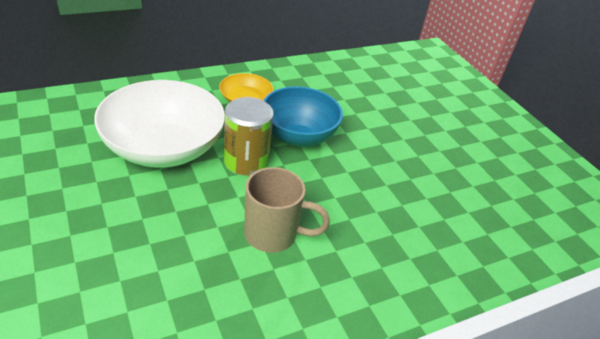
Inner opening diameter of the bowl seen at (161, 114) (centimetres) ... 19.8 cm
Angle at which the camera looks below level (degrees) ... 42°
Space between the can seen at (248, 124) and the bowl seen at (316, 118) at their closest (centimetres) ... 1.6 cm
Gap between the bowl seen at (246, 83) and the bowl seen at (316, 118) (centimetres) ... 2.7 cm
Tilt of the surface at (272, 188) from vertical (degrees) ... 1°
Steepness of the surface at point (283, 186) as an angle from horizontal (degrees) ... 89°
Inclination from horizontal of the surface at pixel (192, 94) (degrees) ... 71°
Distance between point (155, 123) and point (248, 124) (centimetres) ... 22.8 cm
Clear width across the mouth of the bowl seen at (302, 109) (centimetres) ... 13.4 cm
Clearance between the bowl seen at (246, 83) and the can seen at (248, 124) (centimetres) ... 9.8 cm
